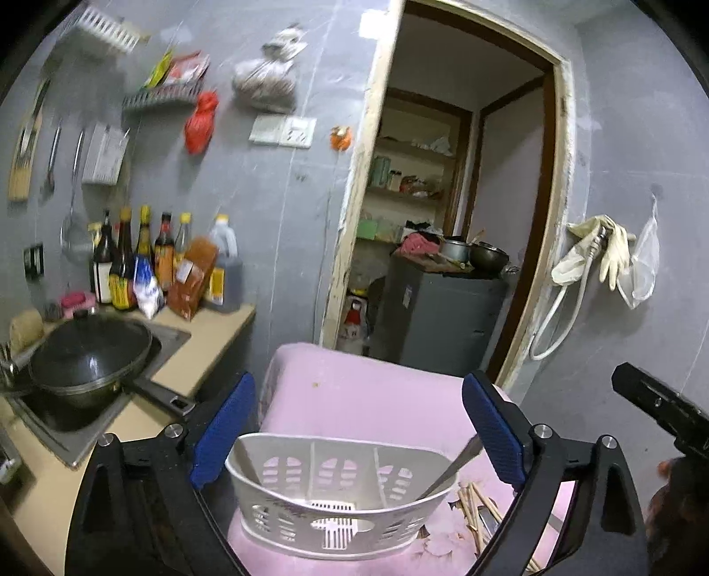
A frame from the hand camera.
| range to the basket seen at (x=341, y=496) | 23.6 centimetres. |
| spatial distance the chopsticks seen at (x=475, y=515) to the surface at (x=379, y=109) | 89.7 centimetres. |
